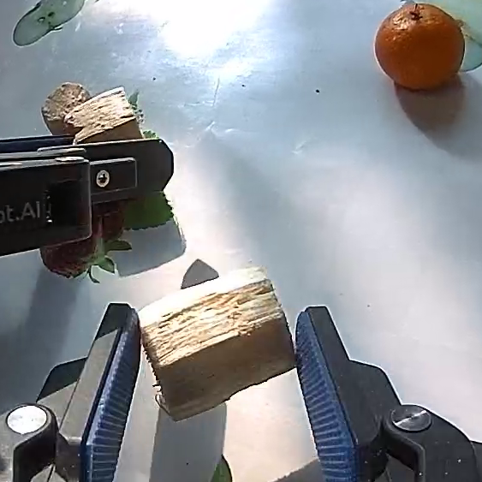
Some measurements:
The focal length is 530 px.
- Would a person carrying the similar pale chunk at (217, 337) over to the small orange at (421, 44) have to move it toward the right or the left side of the photo?
- Right
- Is the similar pale chunk under 2 in wide?
- Yes
- Relative to the photo, should the similar pale chunk be pushed down or up so it arrives at the small orange at (421, 44)?
- Up
- If the robot picked up the small orange at (421, 44) and set it down at the similar pale chunk, would the object move farther from the camera or closer to the camera?
- Closer
